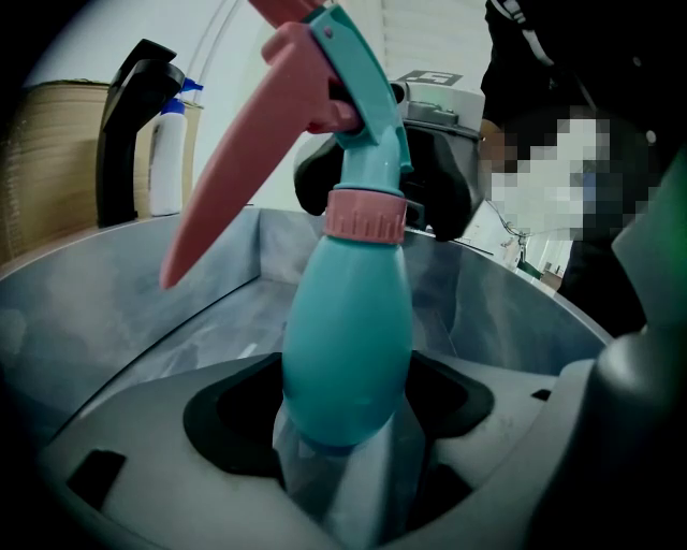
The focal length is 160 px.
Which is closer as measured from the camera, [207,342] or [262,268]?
[207,342]

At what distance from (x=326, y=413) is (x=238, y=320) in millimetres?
178

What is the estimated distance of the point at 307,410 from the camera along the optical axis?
65mm

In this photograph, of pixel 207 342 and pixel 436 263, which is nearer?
pixel 207 342

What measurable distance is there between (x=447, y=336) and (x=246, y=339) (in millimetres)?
266

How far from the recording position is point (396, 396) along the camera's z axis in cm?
6.8

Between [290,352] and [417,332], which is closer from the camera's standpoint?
[290,352]

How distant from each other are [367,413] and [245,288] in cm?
26.7

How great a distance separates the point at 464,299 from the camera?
0.633 feet

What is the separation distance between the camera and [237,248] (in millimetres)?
228

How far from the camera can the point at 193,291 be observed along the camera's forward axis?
0.530ft

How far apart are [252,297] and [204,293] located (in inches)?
2.87

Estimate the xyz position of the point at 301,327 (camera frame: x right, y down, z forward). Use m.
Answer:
(-0.017, 0.022, 0.062)

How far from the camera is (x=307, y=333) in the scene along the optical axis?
0.197ft

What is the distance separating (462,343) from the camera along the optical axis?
0.563ft

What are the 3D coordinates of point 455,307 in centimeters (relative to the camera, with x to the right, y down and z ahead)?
(16.5, 5.1, 21.0)

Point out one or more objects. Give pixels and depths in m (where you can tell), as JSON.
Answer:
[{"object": "pink collar", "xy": [364, 215], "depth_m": 0.055}, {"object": "pink trigger", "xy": [232, 183]}]

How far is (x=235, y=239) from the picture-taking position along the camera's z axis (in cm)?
21.9
